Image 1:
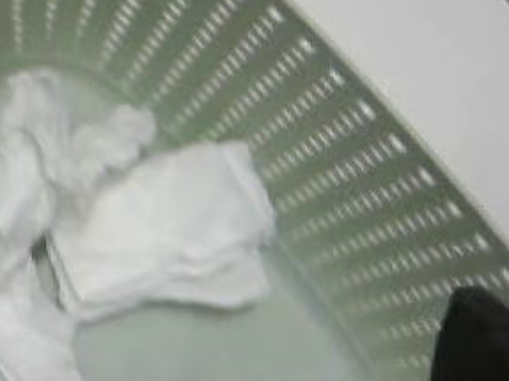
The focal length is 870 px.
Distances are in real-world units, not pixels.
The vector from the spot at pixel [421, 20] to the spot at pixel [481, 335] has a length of fourteen inches.
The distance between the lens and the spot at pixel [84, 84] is fourteen inches.
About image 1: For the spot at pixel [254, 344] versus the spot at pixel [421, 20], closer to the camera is the spot at pixel [254, 344].
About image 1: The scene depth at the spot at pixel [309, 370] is fourteen inches.
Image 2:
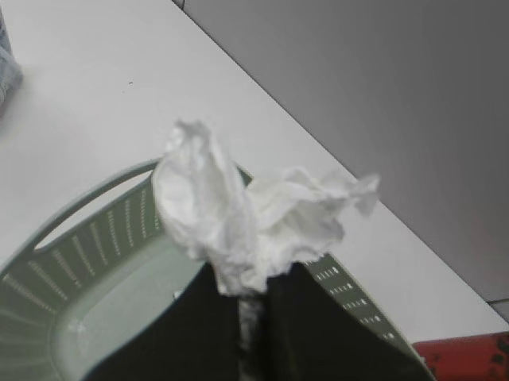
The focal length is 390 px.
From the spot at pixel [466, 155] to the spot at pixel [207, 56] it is twelve inches.
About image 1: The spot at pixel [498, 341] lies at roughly four inches from the camera.
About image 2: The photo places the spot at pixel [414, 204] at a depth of eighteen inches.
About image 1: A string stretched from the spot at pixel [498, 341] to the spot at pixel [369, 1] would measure fourteen inches.
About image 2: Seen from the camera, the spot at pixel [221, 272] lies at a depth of four inches.
